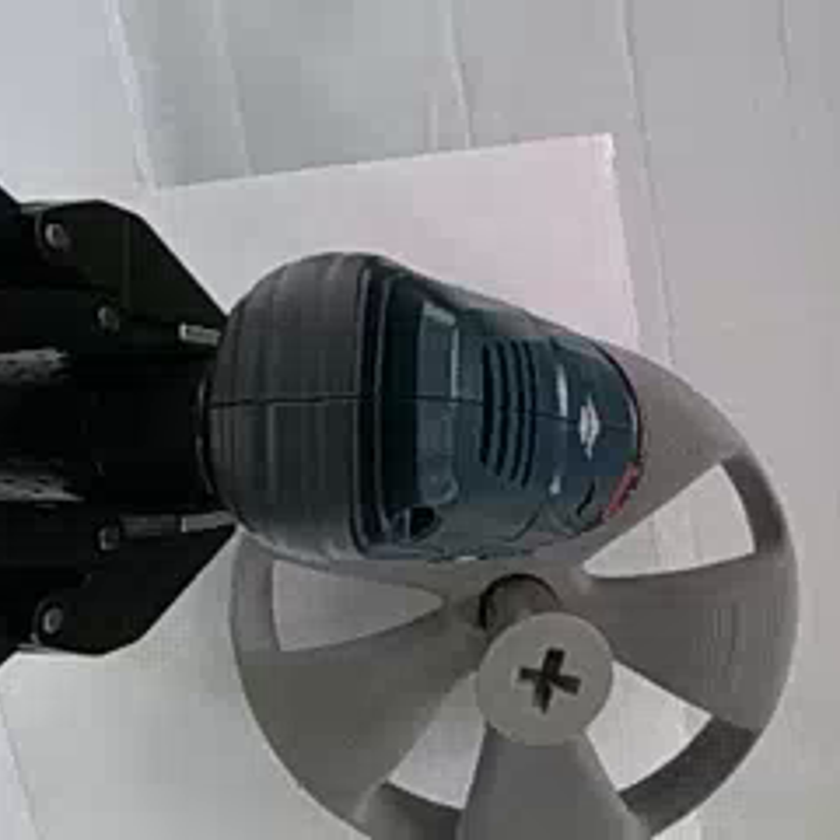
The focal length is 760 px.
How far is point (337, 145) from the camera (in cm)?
96.5
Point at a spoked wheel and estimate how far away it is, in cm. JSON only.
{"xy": [537, 624], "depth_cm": 31.3}
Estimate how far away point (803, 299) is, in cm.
109.4
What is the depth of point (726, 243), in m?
1.064
